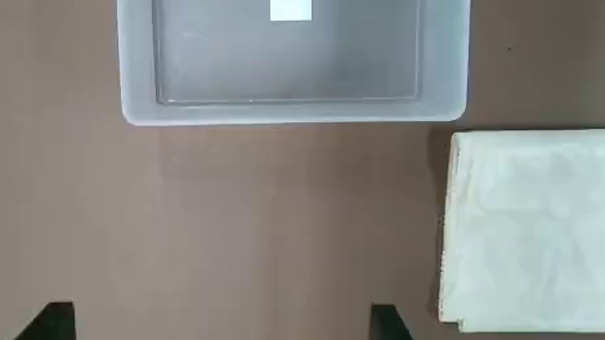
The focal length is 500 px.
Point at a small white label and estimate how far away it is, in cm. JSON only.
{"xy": [291, 1], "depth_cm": 55.4}
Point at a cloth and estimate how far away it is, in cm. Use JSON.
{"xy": [554, 213], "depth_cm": 56.7}
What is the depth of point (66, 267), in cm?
59.8
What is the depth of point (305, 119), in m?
0.473
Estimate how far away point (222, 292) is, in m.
0.600
